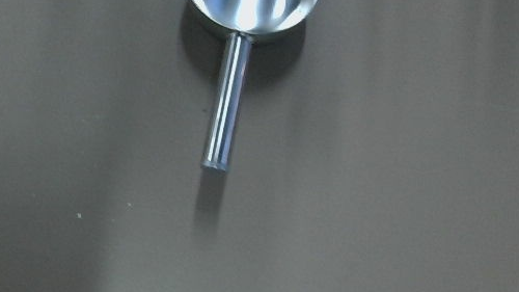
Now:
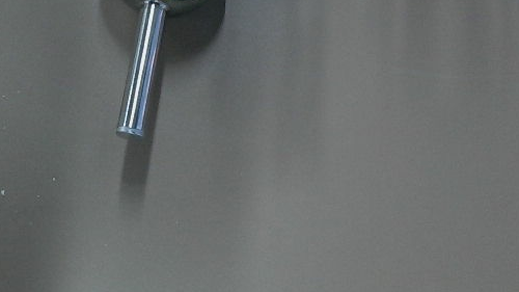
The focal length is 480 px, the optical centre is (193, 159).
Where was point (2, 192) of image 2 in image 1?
[79, 216]
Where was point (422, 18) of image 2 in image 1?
[508, 53]
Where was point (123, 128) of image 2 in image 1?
[208, 162]
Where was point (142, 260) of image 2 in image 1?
[213, 289]
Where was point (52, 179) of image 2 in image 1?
[127, 204]
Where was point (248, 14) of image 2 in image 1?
[329, 43]
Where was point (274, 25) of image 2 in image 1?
[355, 56]
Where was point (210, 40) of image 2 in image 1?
[289, 69]
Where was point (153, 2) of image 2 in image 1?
[239, 35]
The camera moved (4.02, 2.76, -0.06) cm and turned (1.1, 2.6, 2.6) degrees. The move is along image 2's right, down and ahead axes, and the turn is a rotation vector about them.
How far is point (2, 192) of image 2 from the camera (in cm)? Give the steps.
Same point in image 1: (79, 216)
Lens distortion: small
Corrected for the turn = (79, 216) rotated by (-1.1, -2.6, -2.6) degrees = (58, 232)
Disparity in x = 58 - 2 = 56 px
Pixels from centre = 58 - 193 = -135 px
Depth = (focal length · move right - pixels from centre · move ahead) / disparity = (480 · 4.02 - (-135) · (-0.06)) / 56 = (1929.6 - 8.1) / 56 = 1921.5 / 56 = 34.3 cm
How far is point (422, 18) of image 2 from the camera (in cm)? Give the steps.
Same point in image 1: (508, 53)
Lens distortion: small
Corrected for the turn = (508, 53) rotated by (-1.1, -2.6, -2.6) degrees = (472, 52)
Disparity in x = 472 - 422 = 50 px
Pixels from centre = 472 - 193 = 279 px
Depth = (focal length · move right - pixels from centre · move ahead) / disparity = (480 · 4.02 - 279 · (-0.06)) / 50 = (1929.6 - (-16.74)) / 50 = 1946.34 / 50 = 38.9 cm
